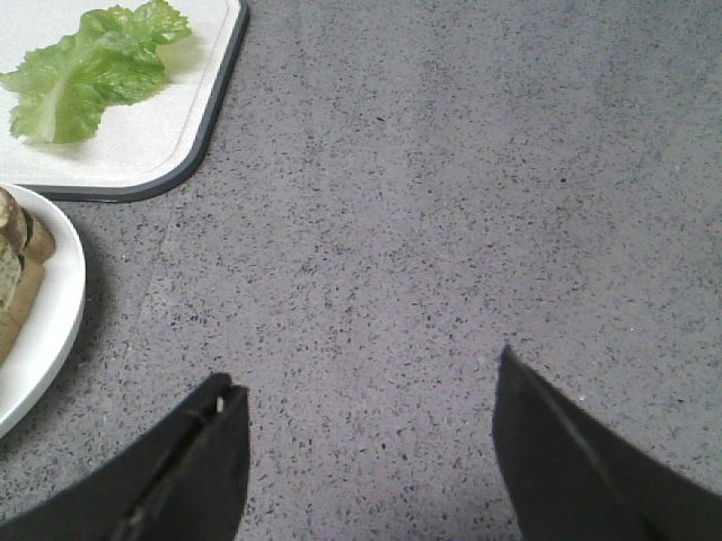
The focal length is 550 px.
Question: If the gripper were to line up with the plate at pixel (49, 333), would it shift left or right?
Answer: Left.

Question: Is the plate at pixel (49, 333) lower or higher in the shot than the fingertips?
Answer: The plate at pixel (49, 333) is higher in the shot.

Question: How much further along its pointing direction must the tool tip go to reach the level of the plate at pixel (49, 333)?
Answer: 145 mm ahead.

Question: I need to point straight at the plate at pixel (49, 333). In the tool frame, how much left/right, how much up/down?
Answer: It's 155 mm to the left and 60 mm down in the gripper's frame.

